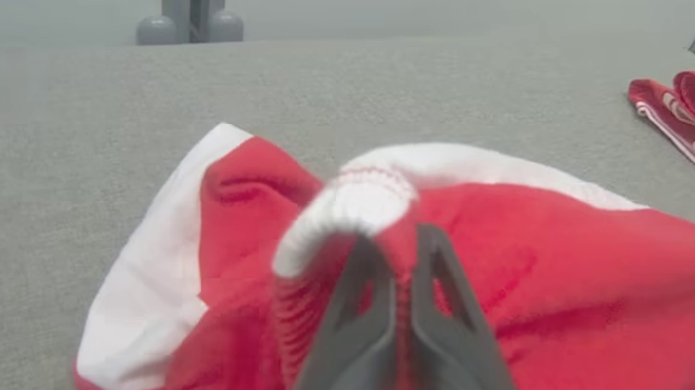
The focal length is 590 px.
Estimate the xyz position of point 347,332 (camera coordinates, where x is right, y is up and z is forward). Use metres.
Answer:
(0.000, -0.017, 0.076)

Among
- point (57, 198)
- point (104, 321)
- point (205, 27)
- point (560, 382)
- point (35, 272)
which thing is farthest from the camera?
point (205, 27)

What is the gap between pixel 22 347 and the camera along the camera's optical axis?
8.05 inches

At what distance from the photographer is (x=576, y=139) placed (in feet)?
1.21

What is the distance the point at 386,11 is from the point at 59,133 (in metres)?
0.56

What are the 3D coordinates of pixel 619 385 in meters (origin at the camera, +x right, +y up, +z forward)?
(0.063, -0.045, 0.136)

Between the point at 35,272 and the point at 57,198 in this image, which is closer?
the point at 35,272

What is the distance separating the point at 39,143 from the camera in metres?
0.28

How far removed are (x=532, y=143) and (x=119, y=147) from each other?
0.23m

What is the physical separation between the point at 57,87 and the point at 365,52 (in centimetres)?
19.1

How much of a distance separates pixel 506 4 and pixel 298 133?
24.94 inches

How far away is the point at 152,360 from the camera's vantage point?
18.4cm

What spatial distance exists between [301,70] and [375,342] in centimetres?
31.6

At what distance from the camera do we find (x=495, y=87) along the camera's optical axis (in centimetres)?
40.3

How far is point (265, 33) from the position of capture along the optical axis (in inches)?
28.42

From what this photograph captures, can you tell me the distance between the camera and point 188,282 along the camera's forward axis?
0.666 feet

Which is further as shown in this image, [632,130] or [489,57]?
[489,57]

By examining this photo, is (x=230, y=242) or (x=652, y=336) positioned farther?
(x=230, y=242)

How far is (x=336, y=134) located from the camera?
0.32 metres

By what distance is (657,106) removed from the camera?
40.8 cm

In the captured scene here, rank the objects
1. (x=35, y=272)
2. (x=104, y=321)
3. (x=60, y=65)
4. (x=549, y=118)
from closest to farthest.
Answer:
(x=104, y=321) < (x=35, y=272) < (x=60, y=65) < (x=549, y=118)

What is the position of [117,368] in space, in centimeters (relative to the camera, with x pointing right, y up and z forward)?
(-6.6, -5.1, 18.3)
